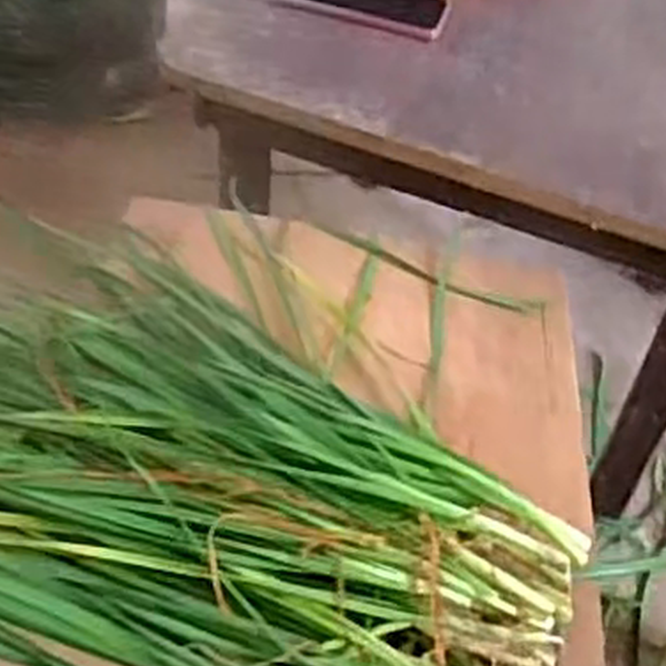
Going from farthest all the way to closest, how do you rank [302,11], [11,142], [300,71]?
[11,142]
[302,11]
[300,71]

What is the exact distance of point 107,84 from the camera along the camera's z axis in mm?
1554

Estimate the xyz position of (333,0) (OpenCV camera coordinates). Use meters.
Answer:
(0.001, -0.317, 1.005)

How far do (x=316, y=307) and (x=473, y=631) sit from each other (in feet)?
0.933

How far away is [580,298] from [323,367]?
692 millimetres

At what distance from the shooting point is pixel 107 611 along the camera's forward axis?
0.560 metres

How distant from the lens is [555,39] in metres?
0.999

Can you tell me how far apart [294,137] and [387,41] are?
13.0 cm

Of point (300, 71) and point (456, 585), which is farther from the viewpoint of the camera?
point (300, 71)

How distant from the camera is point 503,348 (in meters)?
0.755

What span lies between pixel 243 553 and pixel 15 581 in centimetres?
12.4

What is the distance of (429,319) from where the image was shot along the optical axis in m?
0.767

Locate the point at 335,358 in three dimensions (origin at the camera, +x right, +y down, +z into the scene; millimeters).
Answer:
(2, 17, 721)

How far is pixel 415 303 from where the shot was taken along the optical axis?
775mm

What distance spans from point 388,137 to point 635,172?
0.656 feet

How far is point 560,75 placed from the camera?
944mm

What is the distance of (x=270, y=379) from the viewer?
0.667 metres

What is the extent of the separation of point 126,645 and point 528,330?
365 millimetres

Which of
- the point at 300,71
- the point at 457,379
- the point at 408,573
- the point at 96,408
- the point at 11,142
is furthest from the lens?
the point at 11,142

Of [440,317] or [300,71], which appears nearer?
[440,317]

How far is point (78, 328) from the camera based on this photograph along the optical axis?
0.703 m

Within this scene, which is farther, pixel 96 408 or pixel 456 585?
pixel 96 408

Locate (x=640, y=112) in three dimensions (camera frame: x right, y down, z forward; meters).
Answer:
(0.269, -0.193, 0.911)
